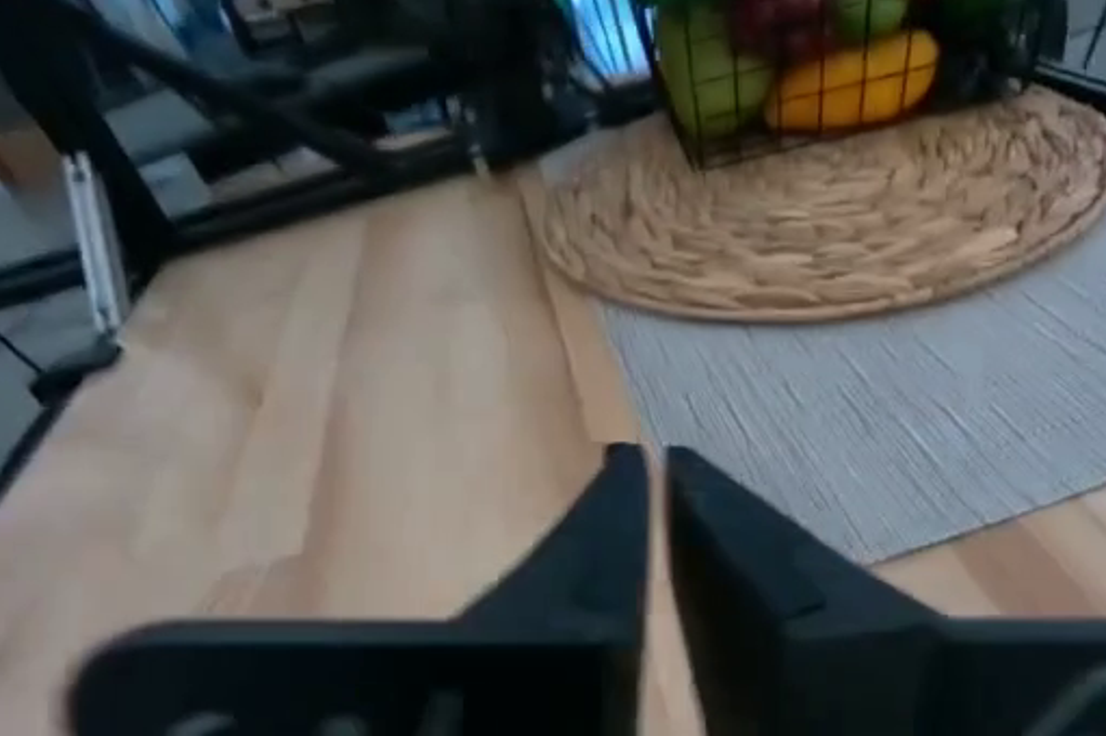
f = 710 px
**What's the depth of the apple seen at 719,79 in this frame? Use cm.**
45.9

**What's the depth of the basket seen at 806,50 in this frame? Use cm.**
45.3

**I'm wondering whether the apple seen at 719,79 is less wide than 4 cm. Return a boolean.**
False

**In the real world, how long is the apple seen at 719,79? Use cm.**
8.4

